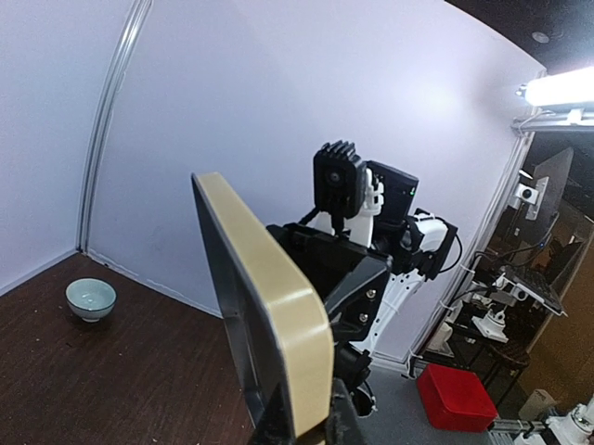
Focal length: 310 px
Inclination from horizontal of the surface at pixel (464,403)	0°
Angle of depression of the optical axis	15°
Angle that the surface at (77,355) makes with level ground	0°
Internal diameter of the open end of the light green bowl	102 mm
